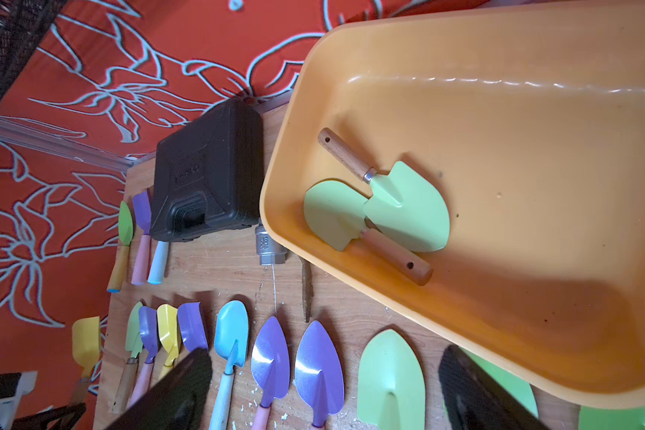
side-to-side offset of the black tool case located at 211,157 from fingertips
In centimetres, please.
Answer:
Left: 19 centimetres.
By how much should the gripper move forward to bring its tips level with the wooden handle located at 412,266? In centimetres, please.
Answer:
14 centimetres.
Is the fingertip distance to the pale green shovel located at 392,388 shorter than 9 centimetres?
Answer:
No.
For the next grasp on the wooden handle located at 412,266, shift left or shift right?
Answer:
Right.
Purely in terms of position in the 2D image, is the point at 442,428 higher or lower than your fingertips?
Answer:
Lower.
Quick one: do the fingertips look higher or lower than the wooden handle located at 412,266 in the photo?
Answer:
Lower.
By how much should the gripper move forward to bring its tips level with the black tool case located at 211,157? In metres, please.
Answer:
0.33 metres.
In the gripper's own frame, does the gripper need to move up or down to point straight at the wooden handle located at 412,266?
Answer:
Down.
